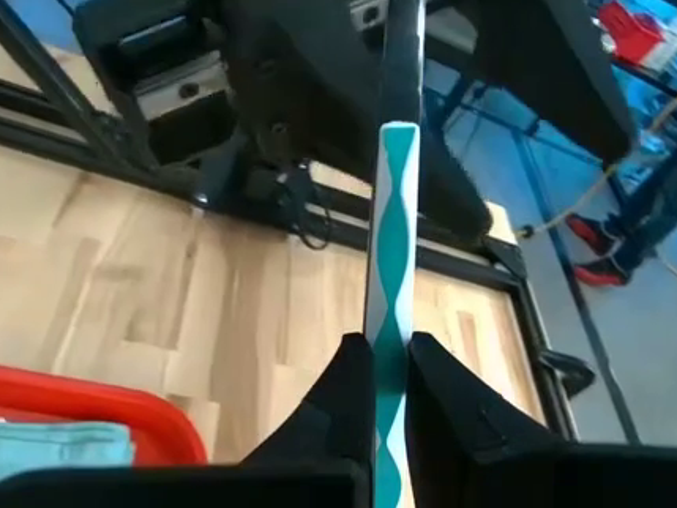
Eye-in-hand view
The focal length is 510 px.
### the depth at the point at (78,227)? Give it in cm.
47.0 cm.

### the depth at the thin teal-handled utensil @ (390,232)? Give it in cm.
10.0 cm.

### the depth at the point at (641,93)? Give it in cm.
306.7 cm.

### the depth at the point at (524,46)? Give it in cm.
15.8 cm.

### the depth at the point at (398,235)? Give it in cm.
10.0 cm.

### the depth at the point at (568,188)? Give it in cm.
297.8 cm.

